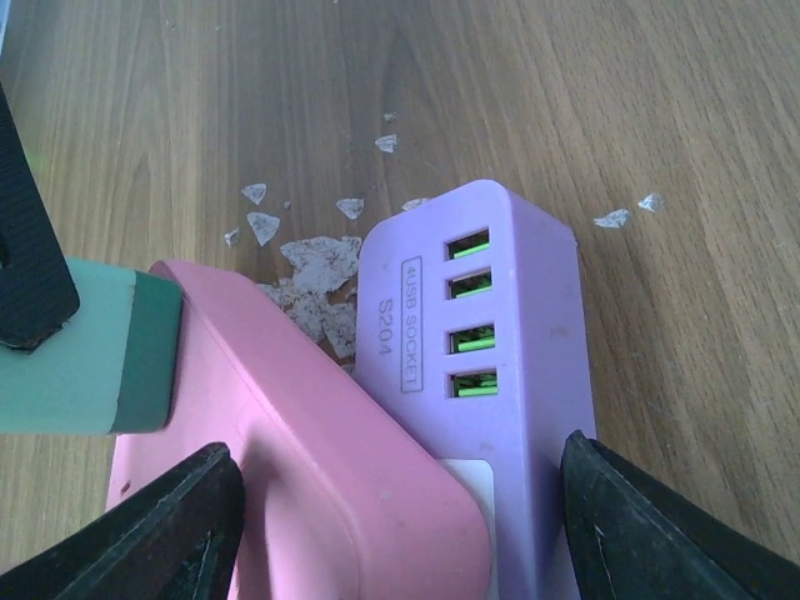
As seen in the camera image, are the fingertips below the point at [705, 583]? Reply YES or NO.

NO

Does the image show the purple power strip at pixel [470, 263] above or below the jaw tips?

above

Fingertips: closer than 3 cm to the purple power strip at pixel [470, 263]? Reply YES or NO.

NO

